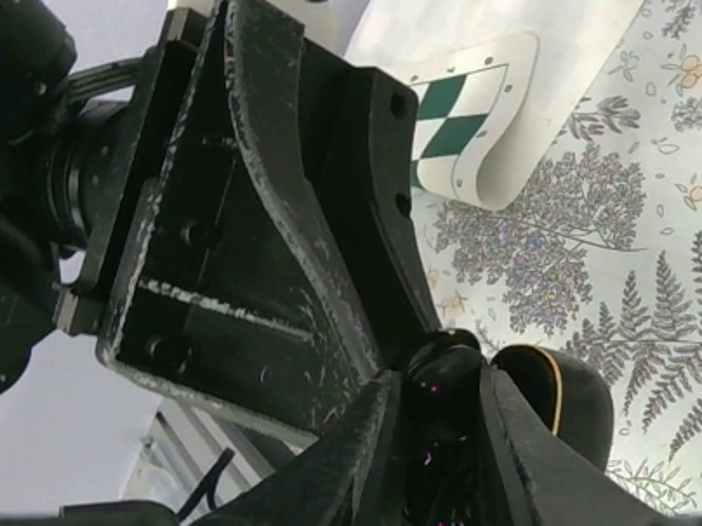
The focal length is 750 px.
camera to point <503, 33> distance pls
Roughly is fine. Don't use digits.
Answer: Forty-eight centimetres
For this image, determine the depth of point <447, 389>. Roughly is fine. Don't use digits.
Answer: Fourteen centimetres
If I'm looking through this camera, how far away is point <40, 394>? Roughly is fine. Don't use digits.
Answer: Sixty-nine centimetres
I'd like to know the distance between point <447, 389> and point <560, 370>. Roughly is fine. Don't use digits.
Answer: Three centimetres
